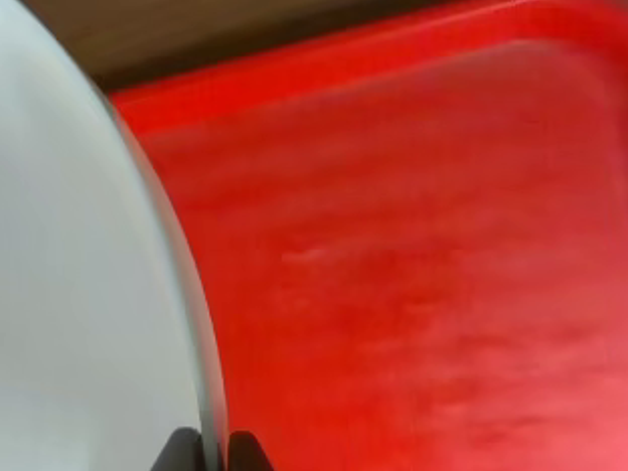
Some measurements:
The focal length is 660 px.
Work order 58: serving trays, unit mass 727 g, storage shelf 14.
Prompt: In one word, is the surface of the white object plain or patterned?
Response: Plain

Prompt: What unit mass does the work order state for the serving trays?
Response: 727 g

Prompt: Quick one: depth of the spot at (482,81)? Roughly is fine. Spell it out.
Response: Two hundred thirty-seven millimetres

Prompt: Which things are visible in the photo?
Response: White rounded object, red tray, brown surface, dark gripper tips

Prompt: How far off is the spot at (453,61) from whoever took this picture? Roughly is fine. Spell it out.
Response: Two hundred thirty-six millimetres

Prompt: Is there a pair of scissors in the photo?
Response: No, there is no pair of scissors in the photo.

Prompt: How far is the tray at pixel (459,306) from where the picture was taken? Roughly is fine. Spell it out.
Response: Two hundred forty-seven millimetres

